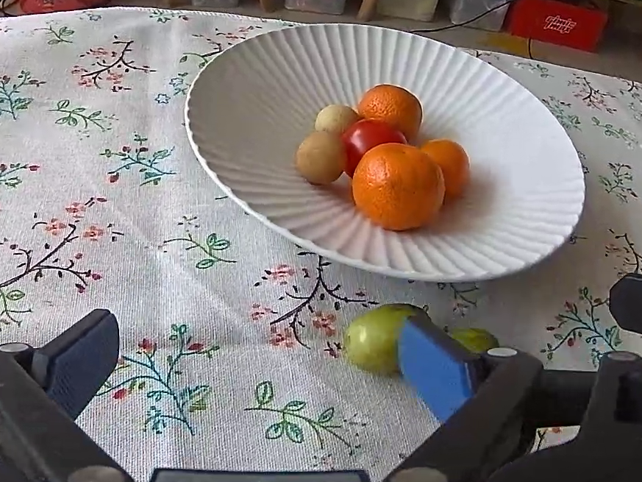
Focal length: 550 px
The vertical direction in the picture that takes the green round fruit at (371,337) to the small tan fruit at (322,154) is up.
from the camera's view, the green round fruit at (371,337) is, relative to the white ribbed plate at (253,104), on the right.
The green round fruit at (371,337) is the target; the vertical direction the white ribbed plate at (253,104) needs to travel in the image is down.
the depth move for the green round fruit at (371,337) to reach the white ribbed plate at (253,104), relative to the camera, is farther
